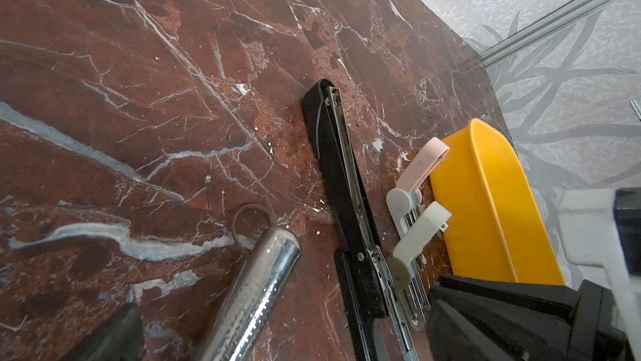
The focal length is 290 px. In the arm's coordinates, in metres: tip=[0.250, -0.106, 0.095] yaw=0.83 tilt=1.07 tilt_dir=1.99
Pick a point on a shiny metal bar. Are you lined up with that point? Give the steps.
Shiny metal bar: at (252, 299)
Going straight down, the gripper lands at: (184, 318)
Error right in the image ≈ 0.023 m
Error up in the image ≈ 0.007 m
Image right, in the arm's axes = (cos(yaw), sin(yaw)) = (cos(0.83), sin(0.83)) = (0.675, 0.738)
Image up, in the arm's axes = (-sin(yaw), cos(yaw)) = (-0.738, 0.675)
Move = error right · image right + error up · image up = 0.023 · (0.675, 0.738) + 0.007 · (-0.738, 0.675) = (0.010, 0.022) m
Target = tip + move = (0.250, -0.106) + (0.010, 0.022) = (0.260, -0.084) m
Distance to move = √(0.010² + 0.022²) = 0.024 m
Lined up (within 0.02 m)? 0.024 ≥ 0.02, so no
